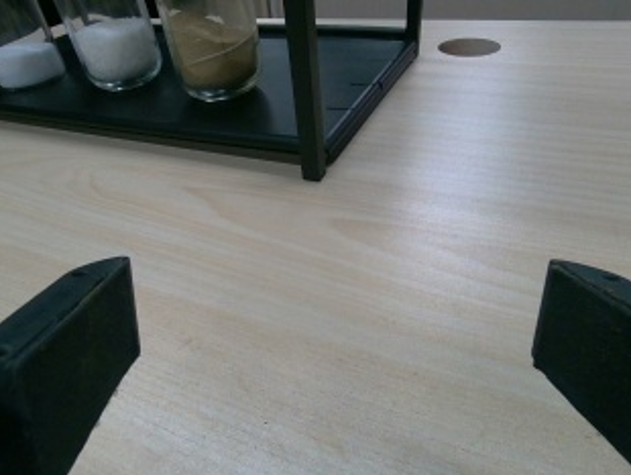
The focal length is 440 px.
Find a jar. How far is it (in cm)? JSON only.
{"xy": [210, 25], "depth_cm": 26.2}
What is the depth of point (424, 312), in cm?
15.9
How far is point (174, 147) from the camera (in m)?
0.281
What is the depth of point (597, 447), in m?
0.119
